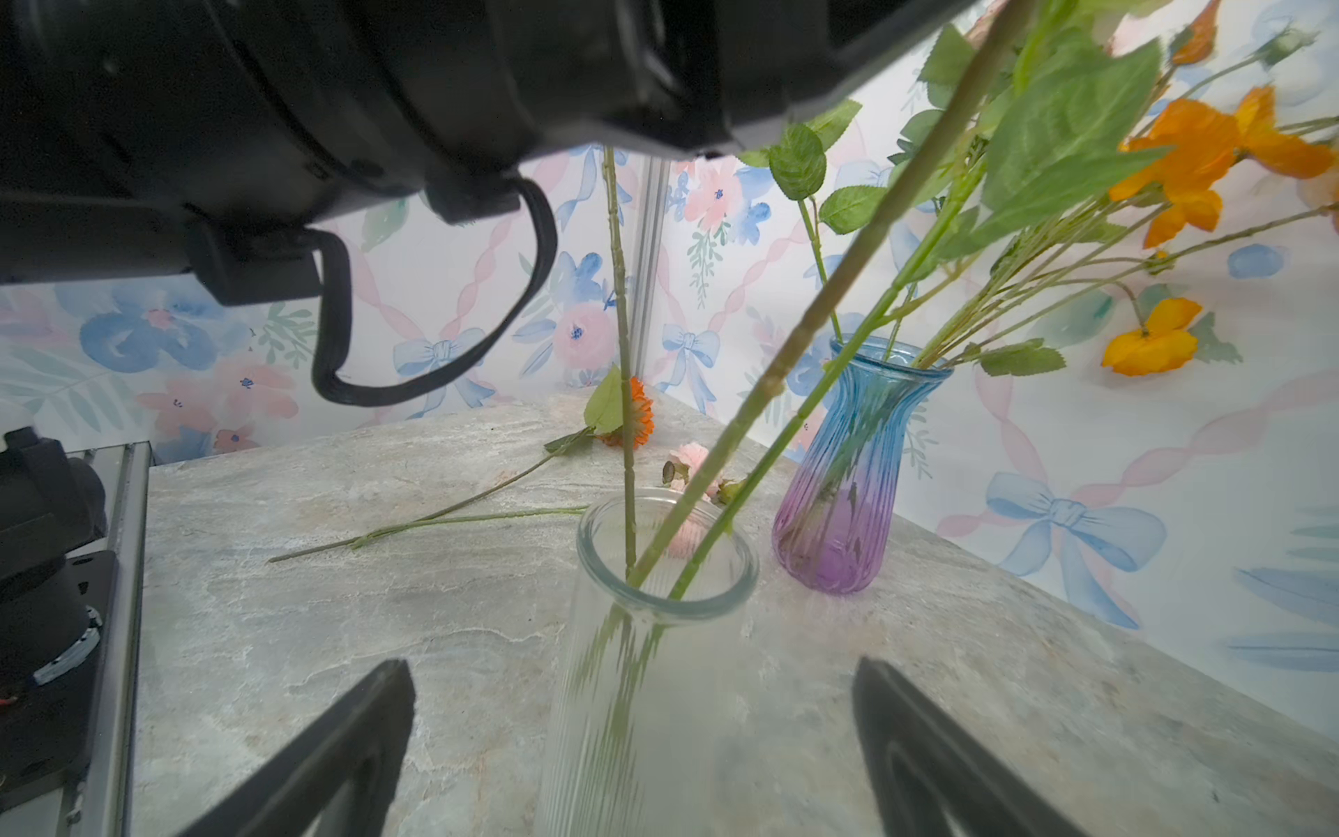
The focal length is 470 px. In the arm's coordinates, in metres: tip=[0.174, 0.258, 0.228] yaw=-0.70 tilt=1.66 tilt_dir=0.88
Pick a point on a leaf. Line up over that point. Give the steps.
Leaf: pixel (797, 155)
Going straight down, the gripper lands at: (628, 686)
Error right in the picture ≈ 0.117 m
Error up in the picture ≈ 0.343 m
Picture right, in the arm's axes = (cos(yaw), sin(yaw)) = (cos(-0.70), sin(-0.70)) = (0.765, -0.644)
Picture up, in the arm's axes = (-sin(yaw), cos(yaw)) = (0.644, 0.765)
Move = error right × picture right + error up × picture up = 0.117 × (0.765, -0.644) + 0.343 × (0.644, 0.765) = (0.310, 0.187) m
Target = tip + move = (0.174, 0.258) + (0.310, 0.187) = (0.484, 0.445) m
Length of the move = √(0.310² + 0.187²) = 0.362 m
Lined up already (within 0.02 m)? 0.362 ≥ 0.02, so no
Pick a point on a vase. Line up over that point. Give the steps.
Vase: pixel (834, 518)
Going straight down, the gripper lands at: (628, 686)
Error right in the picture ≈ 0.214 m
Error up in the picture ≈ 0.311 m
Picture right, in the arm's axes = (cos(yaw), sin(yaw)) = (cos(-0.70), sin(-0.70)) = (0.765, -0.644)
Picture up, in the arm's axes = (-sin(yaw), cos(yaw)) = (0.644, 0.765)
Move = error right × picture right + error up × picture up = 0.214 × (0.765, -0.644) + 0.311 × (0.644, 0.765) = (0.364, 0.100) m
Target = tip + move = (0.174, 0.258) + (0.364, 0.100) = (0.538, 0.358) m
Length of the move = √(0.364² + 0.100²) = 0.377 m
Lined up already (within 0.02 m)? 0.377 ≥ 0.02, so no
